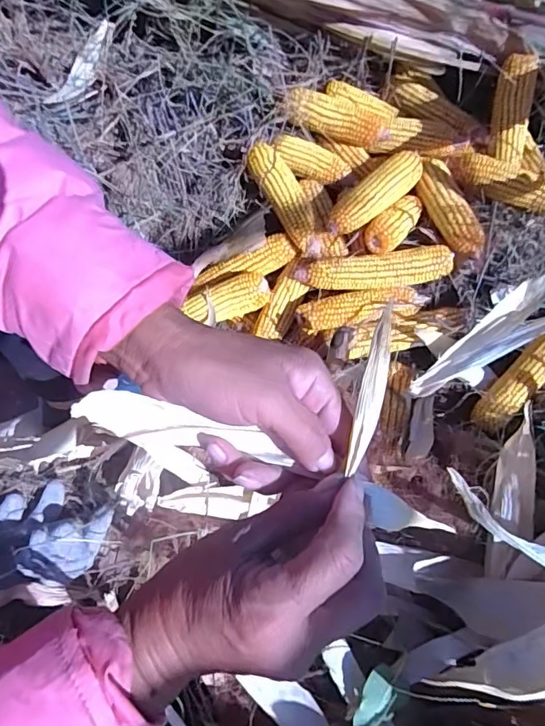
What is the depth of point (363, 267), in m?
0.676
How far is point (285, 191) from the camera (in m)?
0.701
